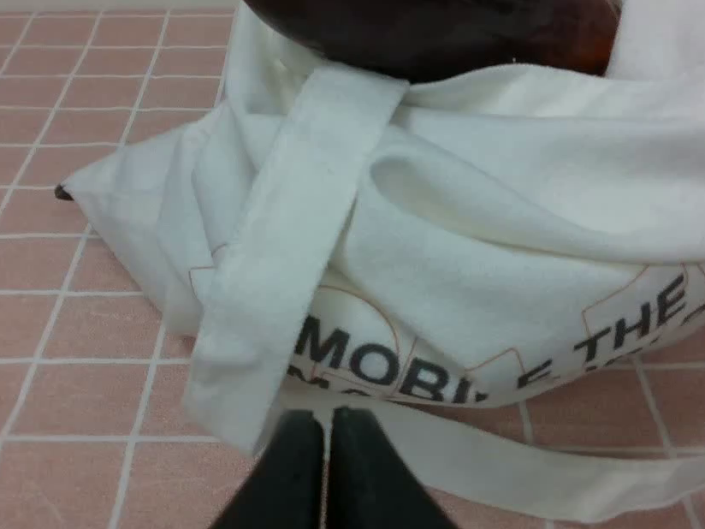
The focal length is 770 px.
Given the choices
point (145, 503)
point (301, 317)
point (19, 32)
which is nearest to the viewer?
point (301, 317)

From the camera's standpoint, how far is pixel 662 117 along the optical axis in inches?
7.11

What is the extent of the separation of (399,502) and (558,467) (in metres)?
0.188

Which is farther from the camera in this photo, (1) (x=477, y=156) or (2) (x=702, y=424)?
(2) (x=702, y=424)

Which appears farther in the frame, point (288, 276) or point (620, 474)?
point (620, 474)

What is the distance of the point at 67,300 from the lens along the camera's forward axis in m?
0.316

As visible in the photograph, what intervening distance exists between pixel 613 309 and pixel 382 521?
10.9 cm

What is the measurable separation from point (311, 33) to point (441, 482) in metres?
0.149

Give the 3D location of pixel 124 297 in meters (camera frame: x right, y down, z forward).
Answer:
(-0.096, 0.014, 0.319)

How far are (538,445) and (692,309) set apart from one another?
9.2cm

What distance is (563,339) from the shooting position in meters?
0.176

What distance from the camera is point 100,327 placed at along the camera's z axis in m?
0.306

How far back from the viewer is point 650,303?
180 millimetres

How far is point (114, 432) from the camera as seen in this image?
0.269 meters

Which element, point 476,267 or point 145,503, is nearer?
point 476,267

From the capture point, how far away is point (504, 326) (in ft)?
0.568

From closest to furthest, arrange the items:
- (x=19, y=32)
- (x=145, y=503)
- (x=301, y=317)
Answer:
(x=301, y=317) < (x=145, y=503) < (x=19, y=32)

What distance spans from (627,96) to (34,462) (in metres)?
0.216

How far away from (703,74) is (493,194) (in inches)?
2.23

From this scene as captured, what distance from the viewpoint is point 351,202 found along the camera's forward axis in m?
0.170

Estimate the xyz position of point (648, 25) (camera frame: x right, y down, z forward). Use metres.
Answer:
(0.074, -0.060, 0.200)

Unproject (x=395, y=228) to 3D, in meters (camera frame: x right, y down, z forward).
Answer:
(0.009, -0.008, 0.170)

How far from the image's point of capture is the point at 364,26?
0.192 m
